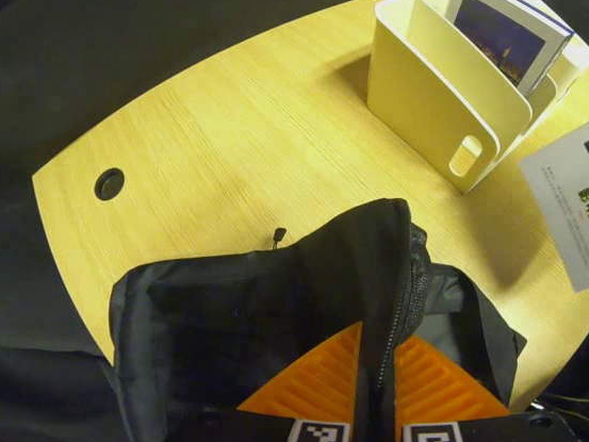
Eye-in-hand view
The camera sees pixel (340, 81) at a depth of 53.8 centimetres.
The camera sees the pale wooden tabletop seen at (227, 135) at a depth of 51.2 centimetres.
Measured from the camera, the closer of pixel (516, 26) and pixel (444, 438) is pixel (444, 438).
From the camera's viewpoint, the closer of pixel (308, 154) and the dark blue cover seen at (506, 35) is the dark blue cover seen at (506, 35).
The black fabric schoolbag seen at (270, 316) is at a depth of 35.6 centimetres.
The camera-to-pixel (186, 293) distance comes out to 36.8 centimetres.
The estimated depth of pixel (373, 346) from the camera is 11.5 centimetres.
